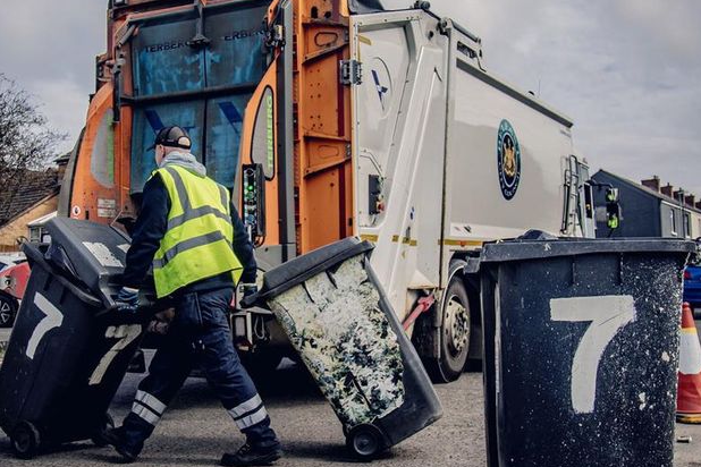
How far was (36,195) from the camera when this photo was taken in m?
40.4

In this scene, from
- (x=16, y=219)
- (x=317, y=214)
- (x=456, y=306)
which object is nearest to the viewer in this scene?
(x=317, y=214)

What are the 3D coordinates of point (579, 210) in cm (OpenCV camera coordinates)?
(295, -30, 1202)

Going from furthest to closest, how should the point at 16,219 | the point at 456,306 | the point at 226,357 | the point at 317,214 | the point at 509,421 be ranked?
the point at 16,219 > the point at 456,306 > the point at 317,214 > the point at 226,357 > the point at 509,421

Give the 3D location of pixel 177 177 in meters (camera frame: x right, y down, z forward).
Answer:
(-0.88, -0.29, 4.63)

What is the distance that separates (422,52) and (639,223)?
53664 millimetres

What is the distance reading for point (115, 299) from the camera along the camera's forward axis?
4487 millimetres

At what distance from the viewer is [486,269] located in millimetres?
3369

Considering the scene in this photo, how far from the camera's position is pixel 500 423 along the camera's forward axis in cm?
310

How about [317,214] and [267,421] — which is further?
[317,214]

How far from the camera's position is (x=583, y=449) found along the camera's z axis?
118 inches

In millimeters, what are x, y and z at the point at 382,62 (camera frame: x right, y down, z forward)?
(238, -1266, 6823)

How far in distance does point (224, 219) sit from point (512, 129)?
5.50 m

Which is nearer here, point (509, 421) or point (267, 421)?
point (509, 421)

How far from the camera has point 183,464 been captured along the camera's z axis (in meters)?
4.64

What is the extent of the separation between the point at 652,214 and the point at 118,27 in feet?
178

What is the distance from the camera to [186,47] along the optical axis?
22.5 feet

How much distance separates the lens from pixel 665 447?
119 inches

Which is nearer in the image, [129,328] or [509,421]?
[509,421]

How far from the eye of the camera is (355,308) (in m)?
4.68

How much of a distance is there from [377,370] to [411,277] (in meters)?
2.48

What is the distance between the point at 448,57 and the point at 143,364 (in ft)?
11.6

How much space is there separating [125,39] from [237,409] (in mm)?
3570
